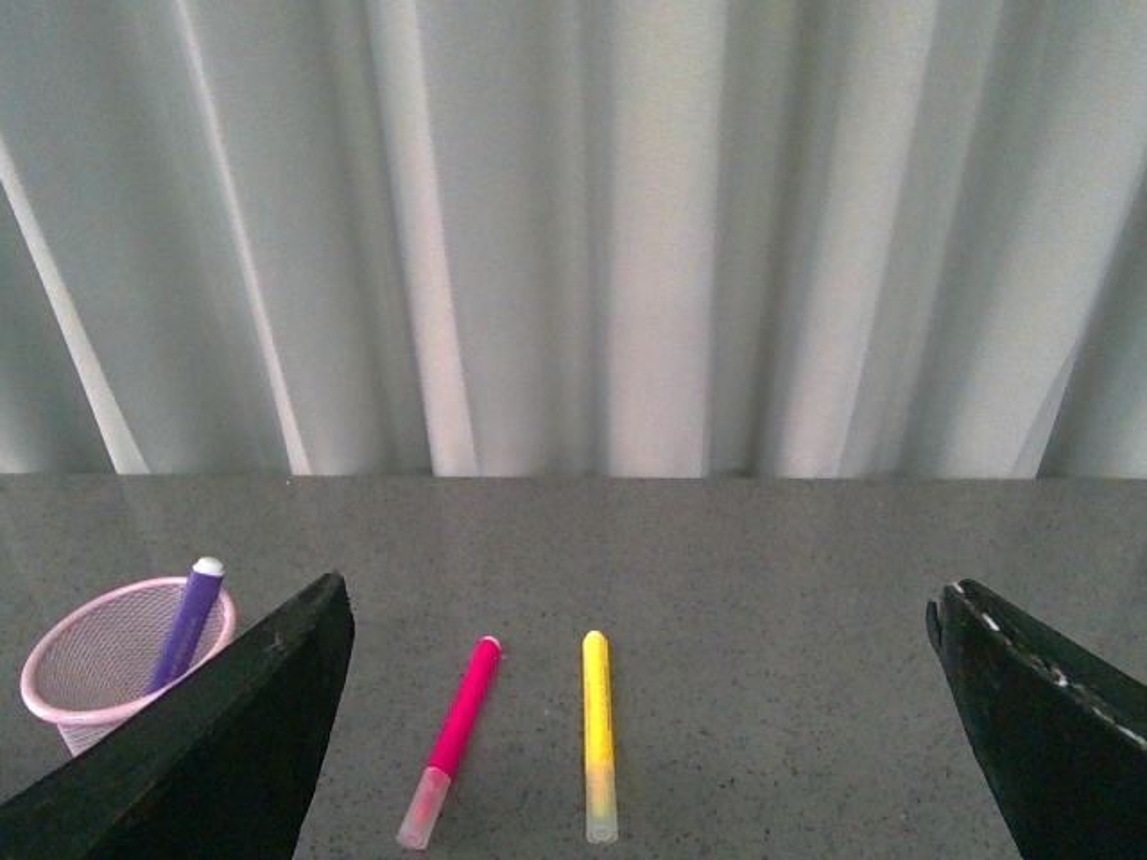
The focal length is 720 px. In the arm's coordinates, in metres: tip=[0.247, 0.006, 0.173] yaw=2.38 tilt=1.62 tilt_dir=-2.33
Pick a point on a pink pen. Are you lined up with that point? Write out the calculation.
Pink pen: pixel (439, 771)
Going straight down, the gripper lands: below the image
Offset right in the image ≈ -0.088 m
Offset up in the image ≈ 0.175 m
Image right, in the arm's axes = (cos(yaw), sin(yaw)) = (cos(2.38), sin(2.38)) = (-0.724, 0.690)
Image up, in the arm's axes = (-sin(yaw), cos(yaw)) = (-0.690, -0.724)
Move = offset right · image right + offset up · image up = -0.088 · (-0.724, 0.690) + 0.175 · (-0.690, -0.724) = (-0.057, -0.187) m
Goal = tip + move = (0.247, 0.006) + (-0.057, -0.187) = (0.190, -0.181) m
Length of the move = √((-0.057)² + (-0.187)²) = 0.195 m
Lined up (within 0.02 m)? 0.195 ≥ 0.02, so no
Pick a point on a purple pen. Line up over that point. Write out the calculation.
Purple pen: pixel (205, 577)
Going straight down, the gripper lands: below the image
Offset right in the image ≈ -0.180 m
Offset up in the image ≈ 0.178 m
Image right, in the arm's axes = (cos(yaw), sin(yaw)) = (cos(2.38), sin(2.38)) = (-0.724, 0.690)
Image up, in the arm's axes = (-sin(yaw), cos(yaw)) = (-0.690, -0.724)
Move = offset right · image right + offset up · image up = -0.180 · (-0.724, 0.690) + 0.178 · (-0.690, -0.724) = (0.008, -0.253) m
Goal = tip + move = (0.247, 0.006) + (0.008, -0.253) = (0.255, -0.247) m
Length of the move = √(0.008² + (-0.253)²) = 0.253 m
Lined up before moving (within 0.02 m)? 0.253 ≥ 0.02, so no
